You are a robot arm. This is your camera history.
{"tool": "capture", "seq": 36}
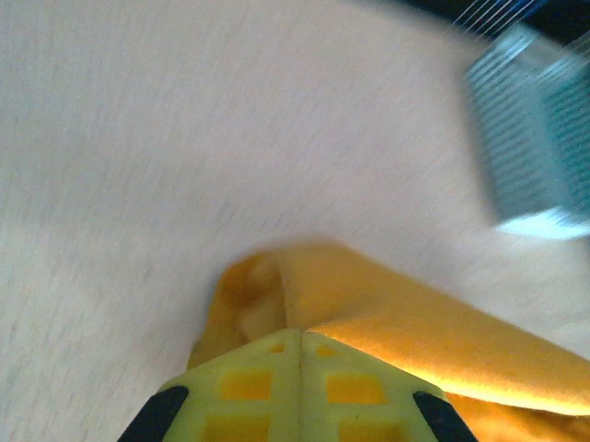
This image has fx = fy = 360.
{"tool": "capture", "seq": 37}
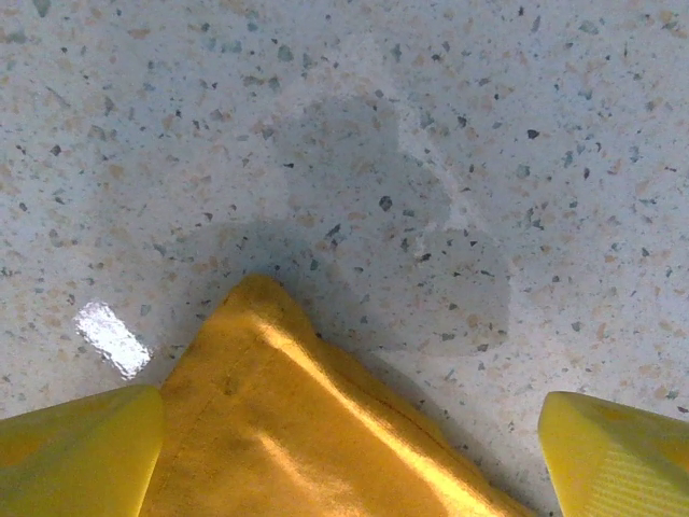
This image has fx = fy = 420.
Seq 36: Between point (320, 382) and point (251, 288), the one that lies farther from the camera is point (251, 288).
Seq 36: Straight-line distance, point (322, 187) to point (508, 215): 280 millimeters.
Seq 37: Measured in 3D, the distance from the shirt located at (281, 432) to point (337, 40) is 103 millimeters.
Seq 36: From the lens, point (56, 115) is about 294 millimeters away.
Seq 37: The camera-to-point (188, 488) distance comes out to 121 millimeters.
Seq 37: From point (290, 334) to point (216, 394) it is 27 millimeters.
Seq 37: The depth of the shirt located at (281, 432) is 118 millimeters.
